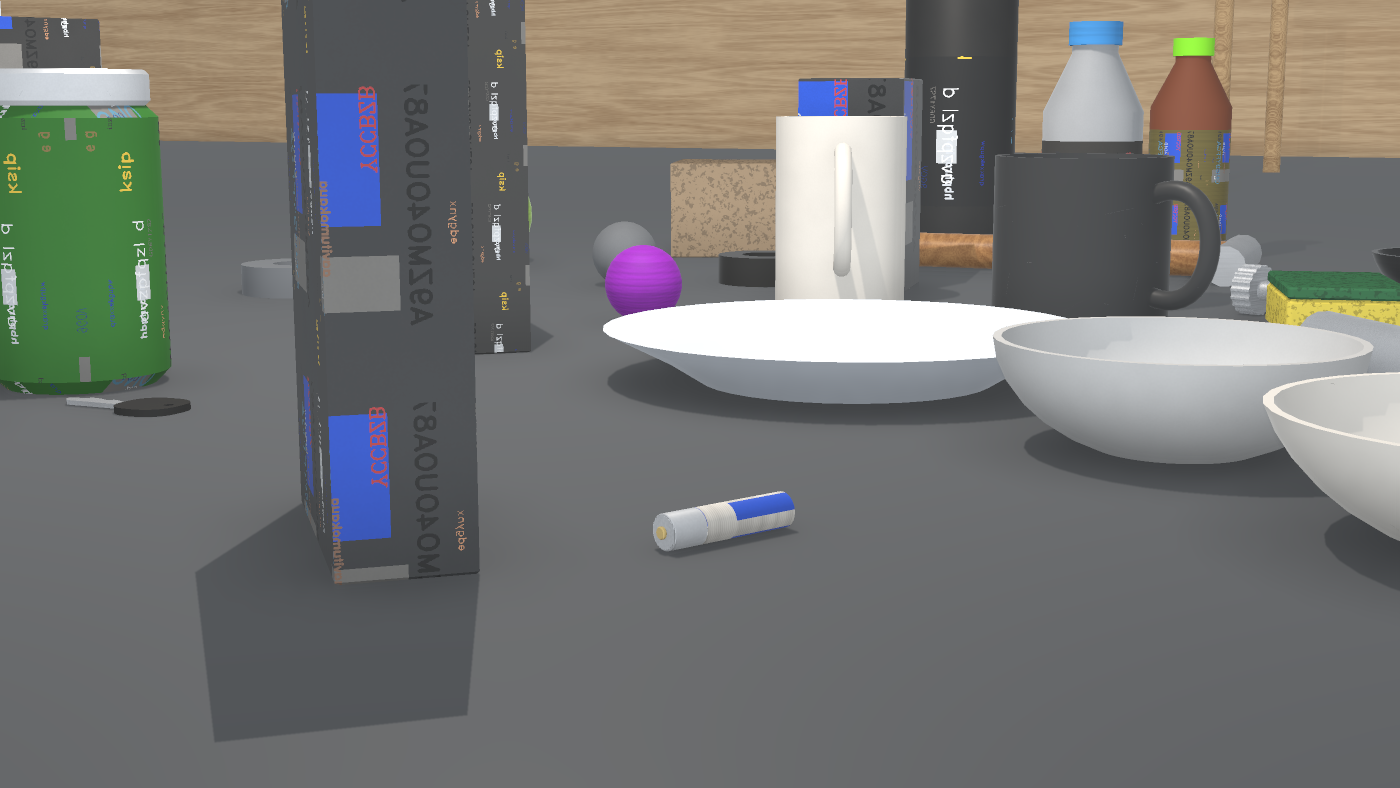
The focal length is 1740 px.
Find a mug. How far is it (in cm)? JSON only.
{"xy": [840, 207], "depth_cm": 97.3}
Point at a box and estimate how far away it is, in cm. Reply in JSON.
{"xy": [722, 206], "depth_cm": 135.9}
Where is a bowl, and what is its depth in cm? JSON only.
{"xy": [1165, 394], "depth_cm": 55.3}
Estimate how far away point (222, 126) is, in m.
5.344
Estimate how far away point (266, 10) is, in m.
5.187
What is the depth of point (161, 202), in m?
0.754
